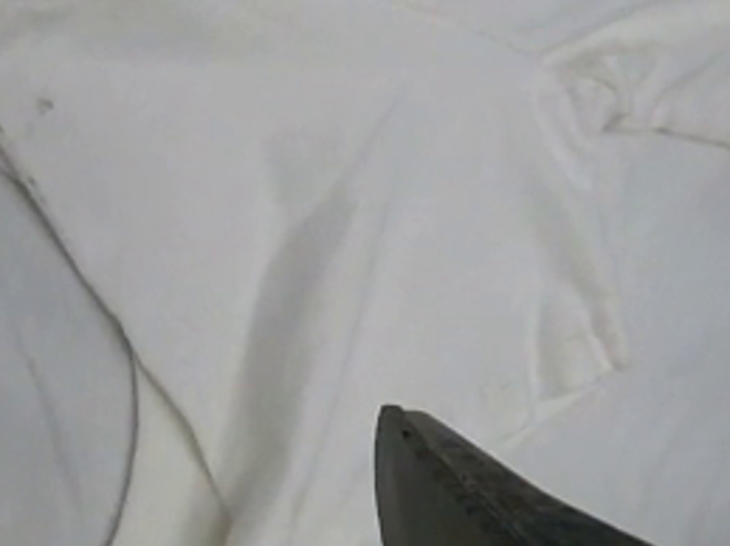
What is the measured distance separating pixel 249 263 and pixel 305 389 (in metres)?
0.04

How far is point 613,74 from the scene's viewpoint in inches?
15.48

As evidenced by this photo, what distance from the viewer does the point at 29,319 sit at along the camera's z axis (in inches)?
9.58

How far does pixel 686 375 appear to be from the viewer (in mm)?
447

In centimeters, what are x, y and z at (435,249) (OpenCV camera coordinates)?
(1.9, -0.7, 33.2)

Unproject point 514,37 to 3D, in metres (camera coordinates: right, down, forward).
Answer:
(0.044, -0.072, 0.355)

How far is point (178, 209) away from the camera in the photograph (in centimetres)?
26.7

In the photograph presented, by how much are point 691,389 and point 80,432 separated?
27.4cm

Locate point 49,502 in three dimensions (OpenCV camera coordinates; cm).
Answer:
(-7.4, 5.4, 25.1)

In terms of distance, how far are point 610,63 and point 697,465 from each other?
0.555 feet

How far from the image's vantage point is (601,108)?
1.275 ft

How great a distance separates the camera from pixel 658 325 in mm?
430

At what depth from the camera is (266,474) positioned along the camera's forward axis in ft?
0.96

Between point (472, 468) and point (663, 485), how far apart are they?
0.34 m

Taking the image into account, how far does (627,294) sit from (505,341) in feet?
0.24

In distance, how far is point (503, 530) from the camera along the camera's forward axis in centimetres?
10.1

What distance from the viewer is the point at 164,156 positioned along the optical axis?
264mm

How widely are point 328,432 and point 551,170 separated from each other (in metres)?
0.12
